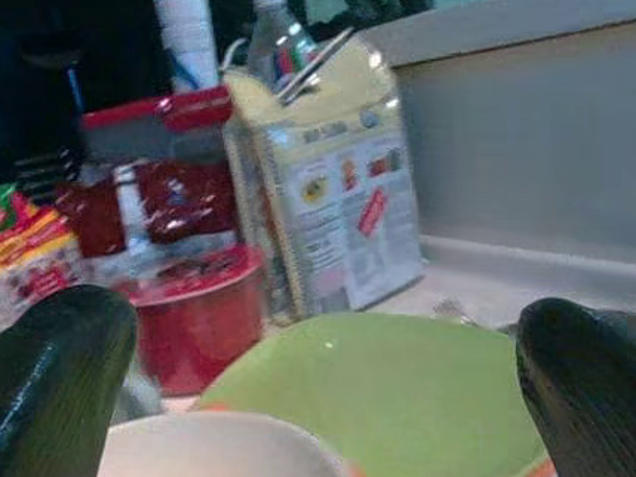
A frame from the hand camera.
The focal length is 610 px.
Prompt: What depth does the camera see the green plate at (390, 409) at?
Response: 0.364 m.

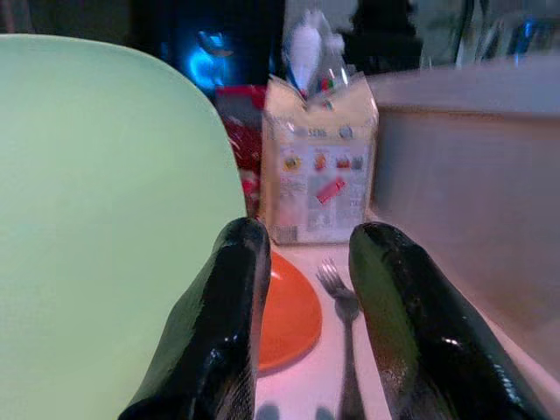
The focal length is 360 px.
Prompt: What depth does the camera see the fork at (347, 308) at?
Response: 0.352 m.

